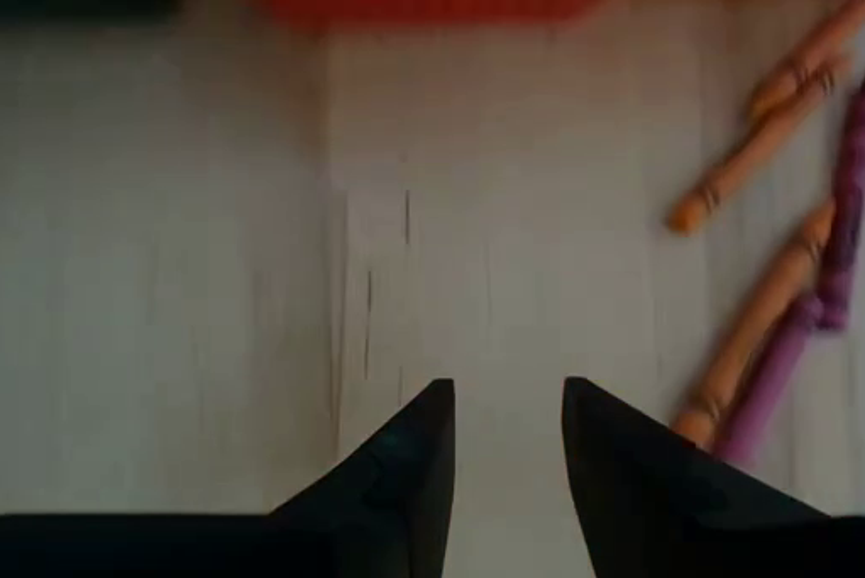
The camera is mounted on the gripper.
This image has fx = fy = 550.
Say whether the arm needs to shift left or right to align with the maroon crayon at 864,111. -> To bring the tool in line with the maroon crayon at 864,111, nudge it right.
How far should the end effector advance along its axis to be level with the maroon crayon at 864,111? -> The fingertips would draw even with the maroon crayon at 864,111 after a forward move of 9.7 centimetres.
How far do you have to raise or lower the gripper, in its own frame, to point straight at the maroon crayon at 864,111? -> The gripper's vertical error to the maroon crayon at 864,111, expressed in its own frame, is 5.4 centimetres up.
